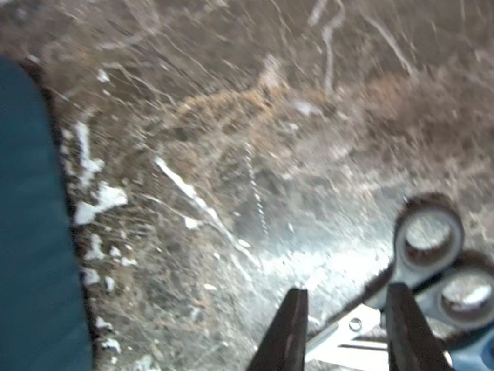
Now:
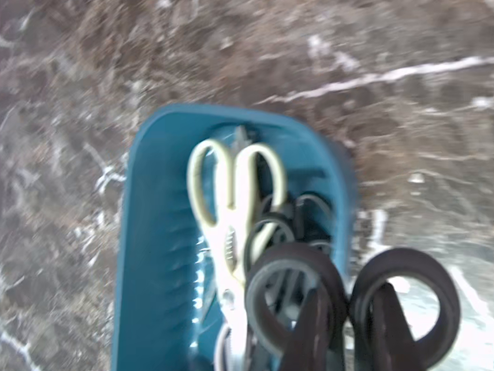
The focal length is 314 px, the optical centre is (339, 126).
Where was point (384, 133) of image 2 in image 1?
[62, 35]
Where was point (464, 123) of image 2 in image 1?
out of view
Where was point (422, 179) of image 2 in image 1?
[108, 74]
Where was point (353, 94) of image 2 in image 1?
[21, 2]
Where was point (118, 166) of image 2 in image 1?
out of view
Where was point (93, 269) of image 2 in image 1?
out of view
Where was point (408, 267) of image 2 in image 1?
moved
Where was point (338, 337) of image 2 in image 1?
on the gripper
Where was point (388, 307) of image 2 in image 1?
on the gripper
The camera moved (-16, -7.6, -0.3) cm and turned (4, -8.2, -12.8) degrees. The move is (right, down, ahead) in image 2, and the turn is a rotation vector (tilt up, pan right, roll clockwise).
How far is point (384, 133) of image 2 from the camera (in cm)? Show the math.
Same point in image 1: (62, 35)
Lens distortion: small, but non-square pixels can throw off triangulation
Depth by eye ≈ 22.2 cm
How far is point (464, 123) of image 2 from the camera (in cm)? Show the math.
Same point in image 1: out of view, so can't triangulate
Depth by eye ≈ 20.4 cm
